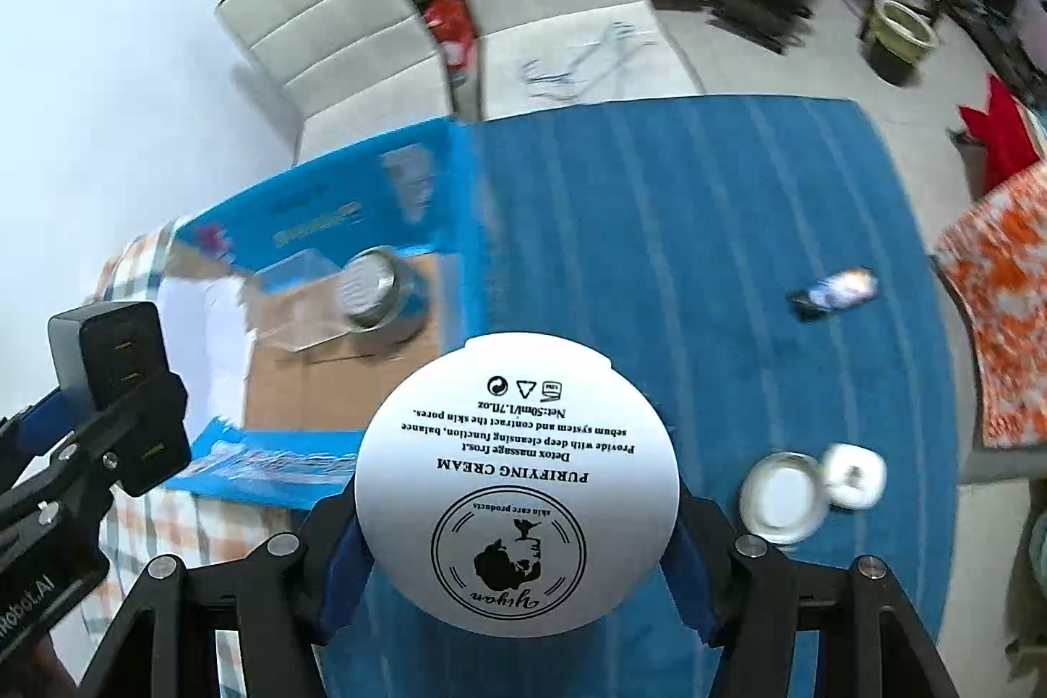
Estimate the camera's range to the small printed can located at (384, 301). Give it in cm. 31.5 cm.
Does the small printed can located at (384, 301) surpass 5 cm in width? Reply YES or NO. YES.
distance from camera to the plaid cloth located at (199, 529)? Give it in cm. 38.3 cm.
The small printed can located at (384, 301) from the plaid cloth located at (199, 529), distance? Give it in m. 0.370 m.
